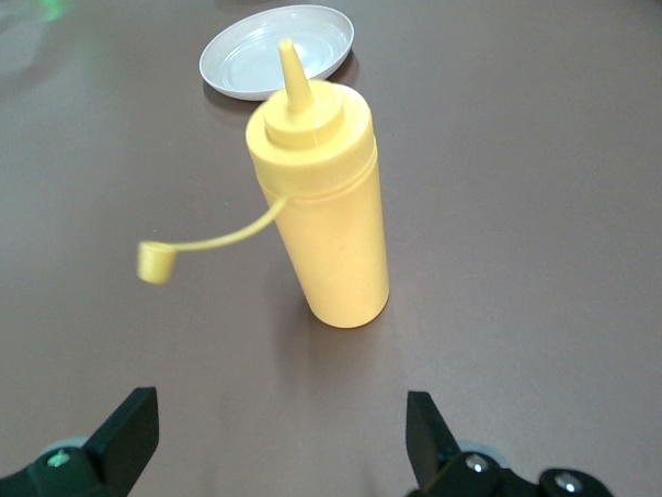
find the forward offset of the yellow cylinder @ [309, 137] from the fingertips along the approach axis roughly 1.2 inches
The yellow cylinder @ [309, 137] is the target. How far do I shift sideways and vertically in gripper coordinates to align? right 0.4 inches, up 4.1 inches
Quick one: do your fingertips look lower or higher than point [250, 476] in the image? higher
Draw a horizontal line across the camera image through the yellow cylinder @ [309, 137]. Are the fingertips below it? yes
